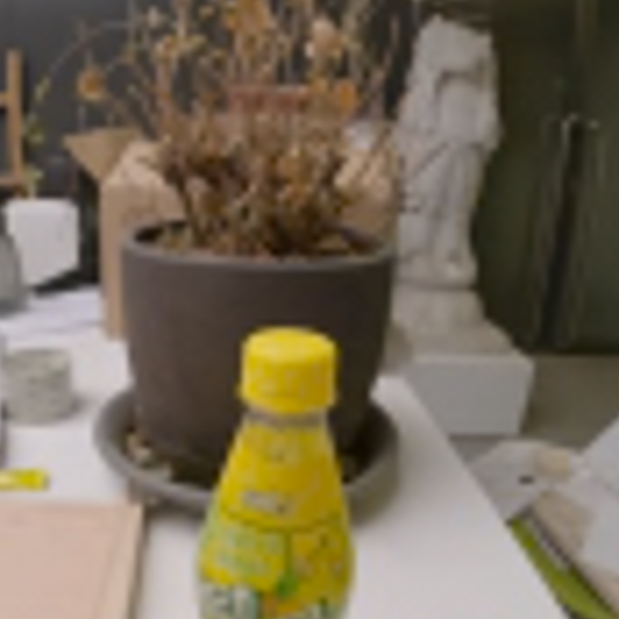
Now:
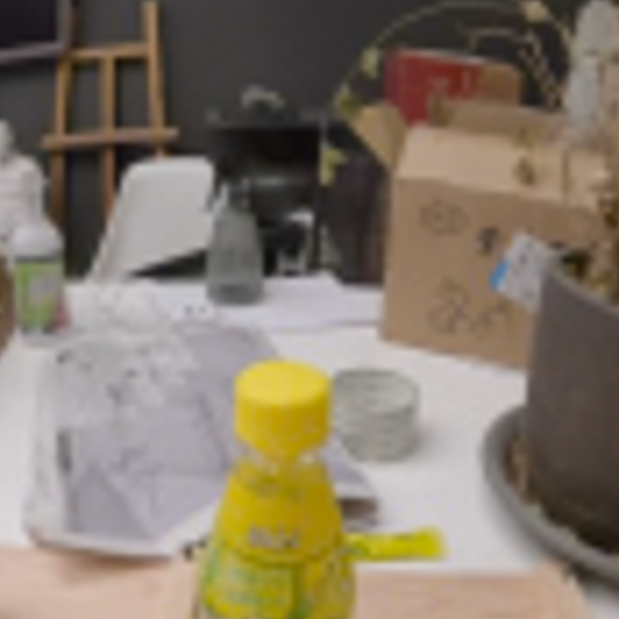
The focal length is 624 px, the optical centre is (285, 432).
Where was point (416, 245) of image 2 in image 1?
[121, 246]
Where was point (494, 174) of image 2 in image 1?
hidden
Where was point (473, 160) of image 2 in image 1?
hidden
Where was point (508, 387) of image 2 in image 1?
hidden
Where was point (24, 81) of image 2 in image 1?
out of view
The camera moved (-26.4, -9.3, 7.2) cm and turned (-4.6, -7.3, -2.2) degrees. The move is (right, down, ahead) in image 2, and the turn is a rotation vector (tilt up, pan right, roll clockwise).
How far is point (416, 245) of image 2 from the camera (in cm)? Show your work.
Same point in image 1: (121, 246)
Lens distortion: too large to triangulate
Depth ≈ 71.1 cm
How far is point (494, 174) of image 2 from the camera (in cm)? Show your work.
Same point in image 1: hidden, so can't triangulate
Depth ≈ 65.1 cm
